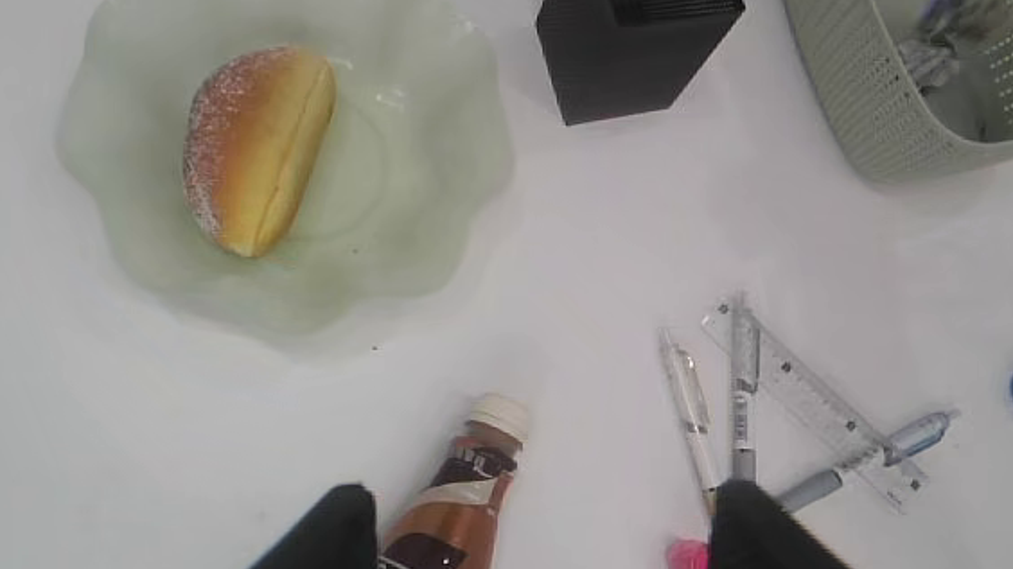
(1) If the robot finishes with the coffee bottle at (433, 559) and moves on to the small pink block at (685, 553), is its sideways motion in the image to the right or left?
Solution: Right
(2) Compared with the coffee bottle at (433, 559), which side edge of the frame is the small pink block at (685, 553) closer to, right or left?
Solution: Right
